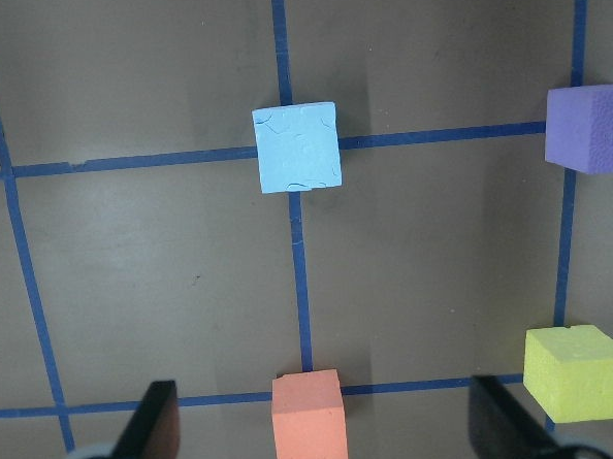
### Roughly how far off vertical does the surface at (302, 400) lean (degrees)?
2°

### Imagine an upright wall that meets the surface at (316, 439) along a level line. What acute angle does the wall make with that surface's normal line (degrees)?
2°

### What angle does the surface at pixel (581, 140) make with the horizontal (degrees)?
89°

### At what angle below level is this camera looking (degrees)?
73°

